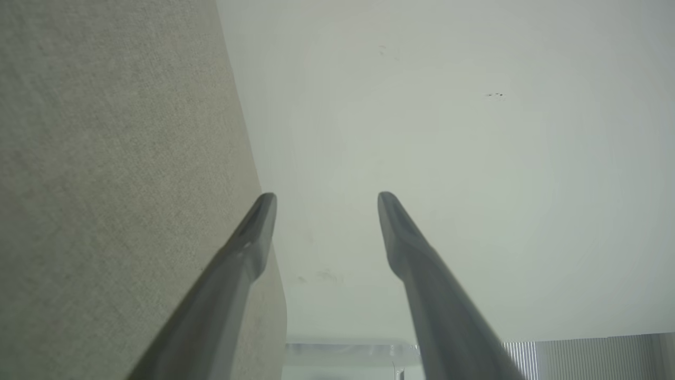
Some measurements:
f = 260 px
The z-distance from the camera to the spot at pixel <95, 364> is one hundred forty-three millimetres.
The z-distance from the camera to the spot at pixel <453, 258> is eight hundred fifty-seven millimetres.
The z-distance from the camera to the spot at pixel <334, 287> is nine hundred fifty millimetres.
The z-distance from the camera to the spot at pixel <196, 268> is two hundred thirty-nine millimetres.
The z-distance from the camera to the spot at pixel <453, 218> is seven hundred fifty-nine millimetres.
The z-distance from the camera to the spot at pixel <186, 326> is fifty-eight millimetres.
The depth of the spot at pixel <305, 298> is nine hundred ninety-five millimetres.
